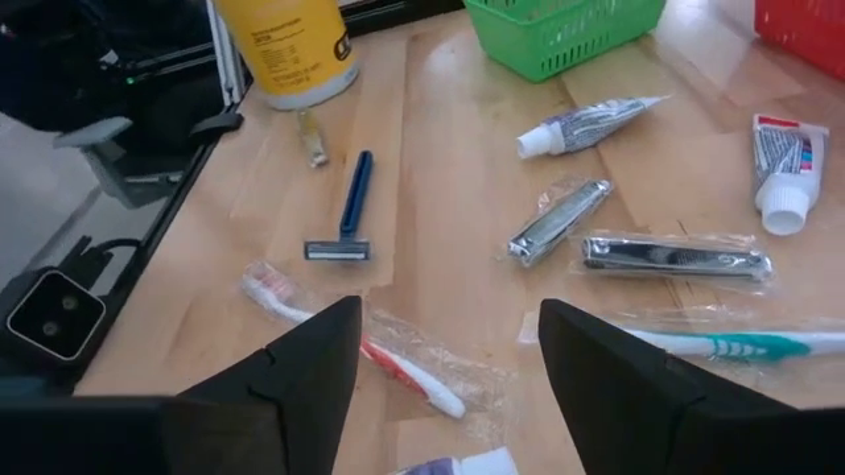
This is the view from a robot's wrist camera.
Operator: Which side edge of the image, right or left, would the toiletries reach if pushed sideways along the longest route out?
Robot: left
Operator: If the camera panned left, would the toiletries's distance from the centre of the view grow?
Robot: yes
